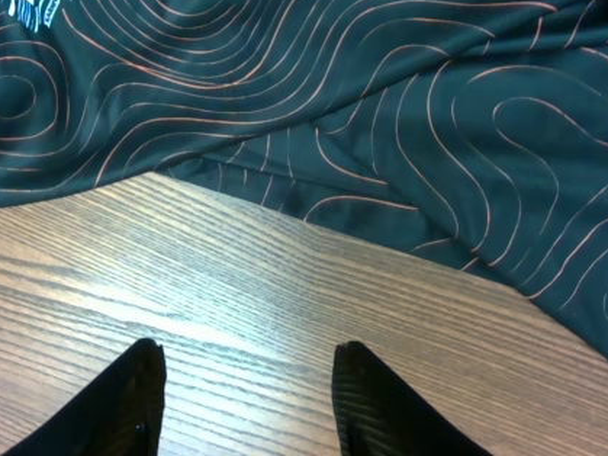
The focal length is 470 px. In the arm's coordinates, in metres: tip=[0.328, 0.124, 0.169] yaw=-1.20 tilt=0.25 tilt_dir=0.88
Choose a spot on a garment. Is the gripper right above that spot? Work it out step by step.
Garment: at (433, 87)
Spot straight below the gripper: (287, 188)
Gap right in the image: about 0.075 m
Gap up in the image: about 0.057 m
Image right, in the arm's axes = (cos(yaw), sin(yaw)) = (cos(-1.20), sin(-1.20)) = (0.362, -0.932)
Image up, in the arm's axes = (-sin(yaw), cos(yaw)) = (0.932, 0.362)
Move = gap right * image right + gap up * image up = 0.075 * (0.362, -0.932) + 0.057 * (0.932, 0.362) = (0.080, -0.049) m
Target = tip + move = (0.328, 0.124) + (0.080, -0.049) = (0.408, 0.075) m
Distance to move = sqrt(0.080^2 + (-0.049)^2) = 0.094 m
Lined up (within 0.02 m)? 0.094 >= 0.02, so no
